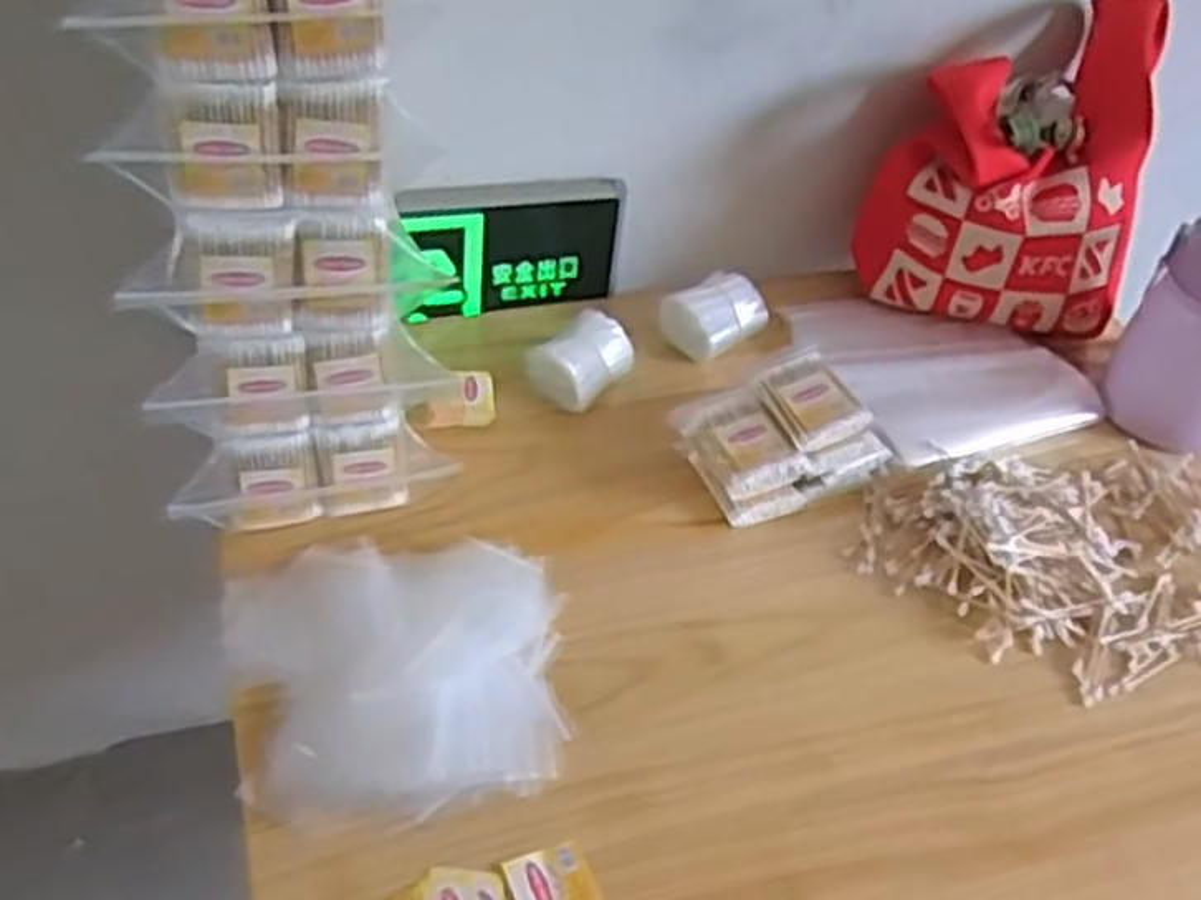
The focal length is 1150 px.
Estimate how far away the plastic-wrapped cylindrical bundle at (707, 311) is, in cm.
94.1
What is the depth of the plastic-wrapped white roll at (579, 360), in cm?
88.7
